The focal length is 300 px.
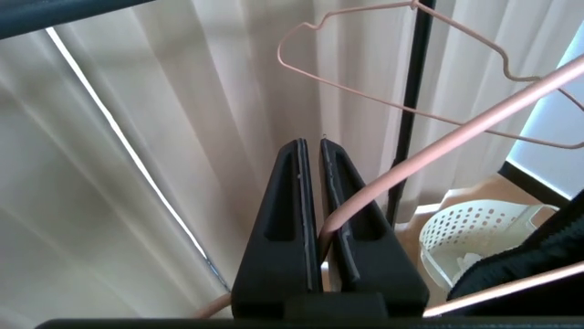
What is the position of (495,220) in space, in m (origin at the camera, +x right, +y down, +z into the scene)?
(0.722, 0.195, 1.033)

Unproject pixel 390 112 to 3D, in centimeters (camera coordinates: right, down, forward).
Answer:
(24.5, -12.6, 71.9)

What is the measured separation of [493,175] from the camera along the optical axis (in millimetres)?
1221

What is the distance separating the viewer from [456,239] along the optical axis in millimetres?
1146

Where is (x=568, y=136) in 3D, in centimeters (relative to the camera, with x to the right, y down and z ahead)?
(91.1, -9.2, 96.0)

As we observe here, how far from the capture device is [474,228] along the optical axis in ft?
3.567

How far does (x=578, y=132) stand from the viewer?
93.1 cm

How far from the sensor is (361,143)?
0.766m

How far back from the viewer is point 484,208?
1020mm

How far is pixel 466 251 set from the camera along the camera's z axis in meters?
1.157

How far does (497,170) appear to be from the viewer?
1.191 metres

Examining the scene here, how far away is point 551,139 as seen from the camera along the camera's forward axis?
3.305ft
